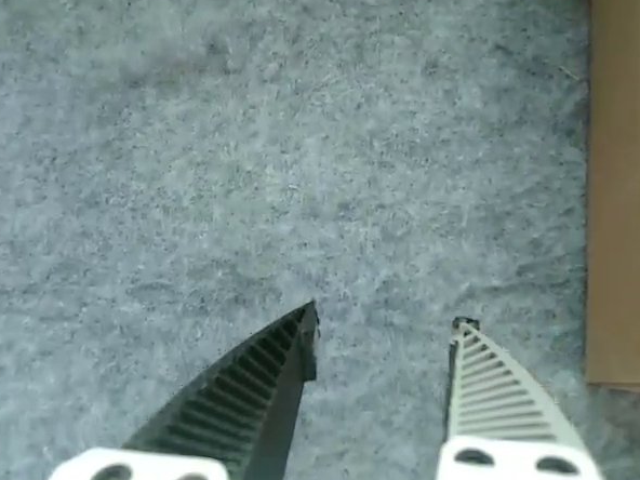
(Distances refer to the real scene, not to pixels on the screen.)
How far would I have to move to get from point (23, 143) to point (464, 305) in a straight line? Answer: 16.5cm
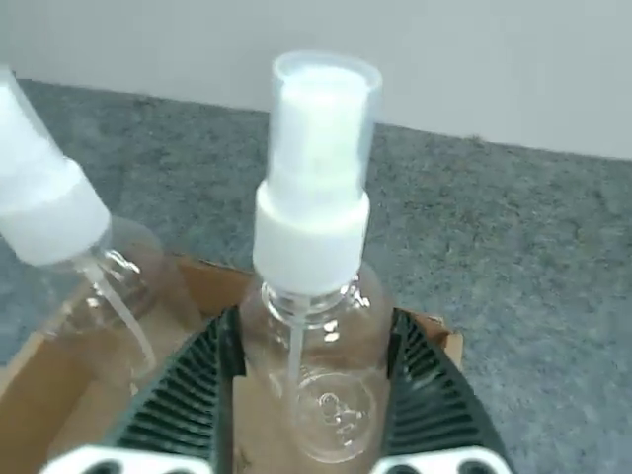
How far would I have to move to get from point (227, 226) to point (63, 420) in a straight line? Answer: 11.9cm
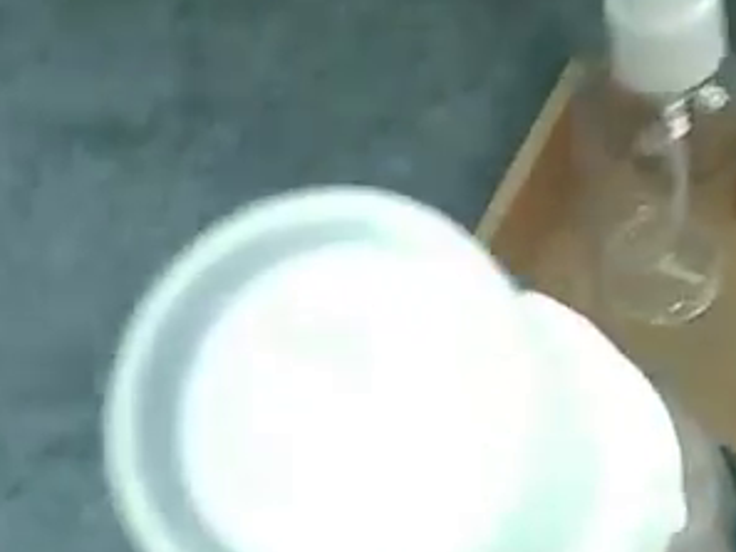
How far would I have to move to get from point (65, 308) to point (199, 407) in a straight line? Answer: 31.1cm
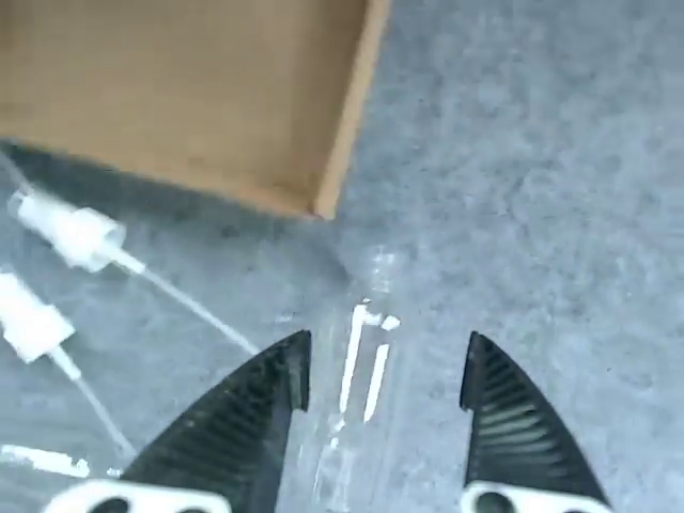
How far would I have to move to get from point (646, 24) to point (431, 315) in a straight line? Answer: 14.6cm
